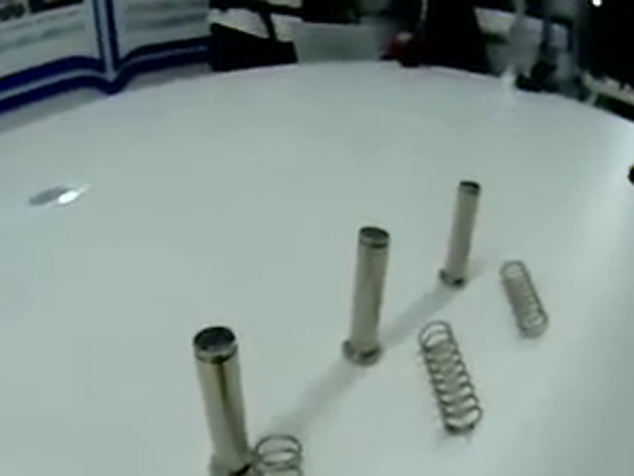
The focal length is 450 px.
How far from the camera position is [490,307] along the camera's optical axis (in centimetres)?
22.7

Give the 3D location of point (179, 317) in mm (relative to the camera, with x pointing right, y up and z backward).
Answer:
(-67, -38, -210)

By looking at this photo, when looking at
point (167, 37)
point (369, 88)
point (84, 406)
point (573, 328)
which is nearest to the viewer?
point (84, 406)

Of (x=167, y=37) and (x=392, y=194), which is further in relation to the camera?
(x=167, y=37)

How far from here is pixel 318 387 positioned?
0.172 meters

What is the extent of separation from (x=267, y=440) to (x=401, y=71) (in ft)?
4.418

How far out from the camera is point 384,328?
208 mm

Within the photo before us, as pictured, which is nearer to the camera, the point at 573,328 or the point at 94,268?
the point at 573,328

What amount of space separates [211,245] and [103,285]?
7.1 cm

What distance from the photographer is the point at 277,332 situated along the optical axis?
0.664 ft

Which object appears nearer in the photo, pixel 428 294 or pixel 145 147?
pixel 428 294

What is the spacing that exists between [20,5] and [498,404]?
87.60 inches

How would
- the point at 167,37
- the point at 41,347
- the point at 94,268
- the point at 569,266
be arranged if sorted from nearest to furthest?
the point at 41,347, the point at 94,268, the point at 569,266, the point at 167,37

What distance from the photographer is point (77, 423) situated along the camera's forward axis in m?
0.147

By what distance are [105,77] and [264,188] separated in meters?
2.045

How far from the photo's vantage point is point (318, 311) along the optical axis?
218 millimetres

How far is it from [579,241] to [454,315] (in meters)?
0.175

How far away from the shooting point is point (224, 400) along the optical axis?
0.114 meters

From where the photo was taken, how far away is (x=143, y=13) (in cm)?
199.9

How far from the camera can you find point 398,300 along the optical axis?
228mm

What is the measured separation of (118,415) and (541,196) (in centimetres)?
39.5

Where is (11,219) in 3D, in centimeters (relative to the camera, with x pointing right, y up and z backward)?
(-26.3, 3.2, -33.3)

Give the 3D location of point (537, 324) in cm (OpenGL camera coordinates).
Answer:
(11.4, -3.8, -21.1)
